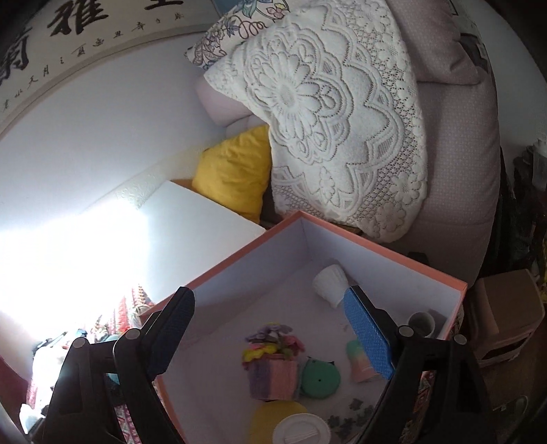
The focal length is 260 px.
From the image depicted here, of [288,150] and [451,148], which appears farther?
[288,150]

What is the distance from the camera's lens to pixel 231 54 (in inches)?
19.09

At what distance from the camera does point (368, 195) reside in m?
0.43

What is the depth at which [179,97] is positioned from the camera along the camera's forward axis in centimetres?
70.9

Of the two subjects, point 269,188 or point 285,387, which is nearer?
point 285,387

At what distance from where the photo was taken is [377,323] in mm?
68

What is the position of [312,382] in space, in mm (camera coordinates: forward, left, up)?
(243, -53, -213)

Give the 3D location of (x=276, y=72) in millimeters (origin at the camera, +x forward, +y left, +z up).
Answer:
(412, -7, 327)

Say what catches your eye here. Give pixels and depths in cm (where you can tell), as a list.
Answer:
- green round gadget (321,378): 24.6 cm
- crocheted flower pot (272,364): 23.7 cm
- grey mug (422,324): 22.3 cm
- white lid (295,429)
- pastel tumbler (360,362): 24.8 cm
- white ribbed cup (331,286): 37.3 cm

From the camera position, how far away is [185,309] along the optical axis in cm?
8.3

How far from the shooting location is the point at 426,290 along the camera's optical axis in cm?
23.7

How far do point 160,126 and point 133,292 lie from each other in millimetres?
589

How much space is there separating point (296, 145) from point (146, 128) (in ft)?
1.82

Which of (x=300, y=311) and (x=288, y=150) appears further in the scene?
(x=288, y=150)

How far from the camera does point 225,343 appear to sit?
353mm

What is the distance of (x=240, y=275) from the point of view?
1.269ft

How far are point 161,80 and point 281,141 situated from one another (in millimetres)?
562

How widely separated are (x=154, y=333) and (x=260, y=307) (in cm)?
37.0
